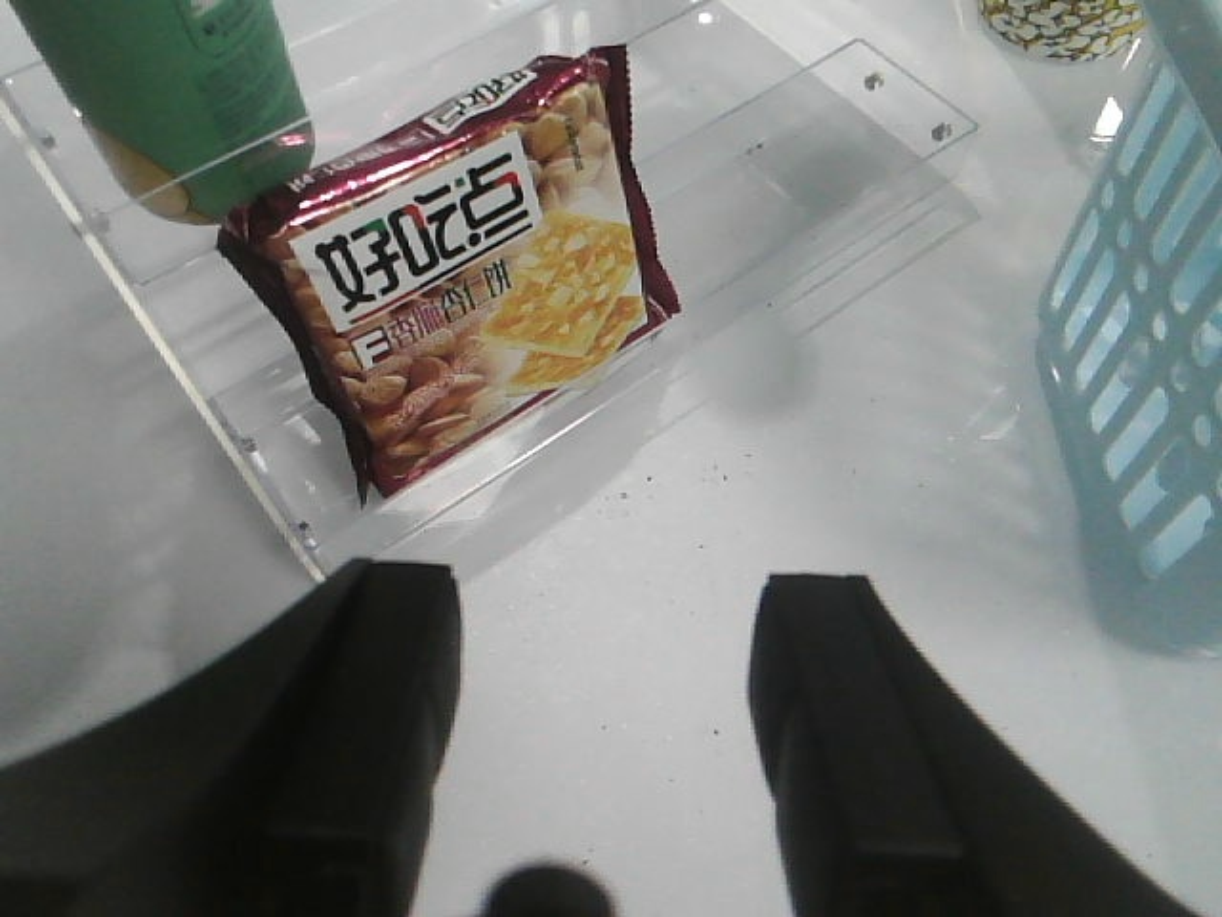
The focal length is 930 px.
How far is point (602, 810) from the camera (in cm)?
31.1
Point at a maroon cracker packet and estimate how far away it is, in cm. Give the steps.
Location: (451, 272)
Edge pixels: (301, 358), (633, 168)
Span in pixels = √((633 - 301)² + (358 - 168)²) = 383 px
Real span ≈ 13.3 cm
Distance from the camera = focal length × real span / span in pixels = 930 × 13.3 / 383 = 32.3 cm
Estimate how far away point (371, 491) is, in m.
0.37
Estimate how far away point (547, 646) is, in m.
0.34
